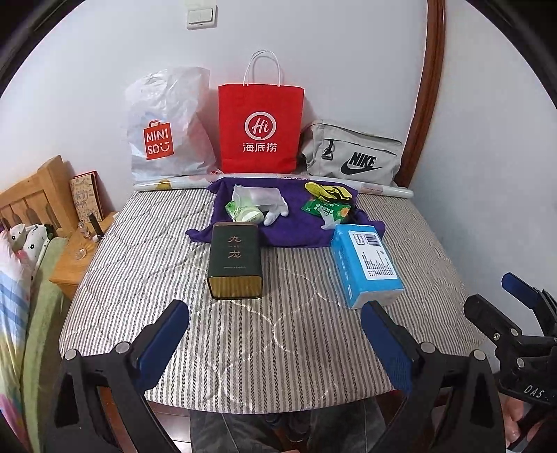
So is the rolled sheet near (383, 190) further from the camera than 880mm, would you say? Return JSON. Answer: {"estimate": false}
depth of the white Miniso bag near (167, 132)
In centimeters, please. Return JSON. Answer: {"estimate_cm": 44.2}
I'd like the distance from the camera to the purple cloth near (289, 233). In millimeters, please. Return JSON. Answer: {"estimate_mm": 405}
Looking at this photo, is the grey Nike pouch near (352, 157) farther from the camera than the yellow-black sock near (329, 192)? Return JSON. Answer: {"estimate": true}
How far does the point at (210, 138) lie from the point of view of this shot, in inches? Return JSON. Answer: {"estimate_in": 22.8}
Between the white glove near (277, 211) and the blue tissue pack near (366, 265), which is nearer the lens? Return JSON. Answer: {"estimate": "blue tissue pack"}
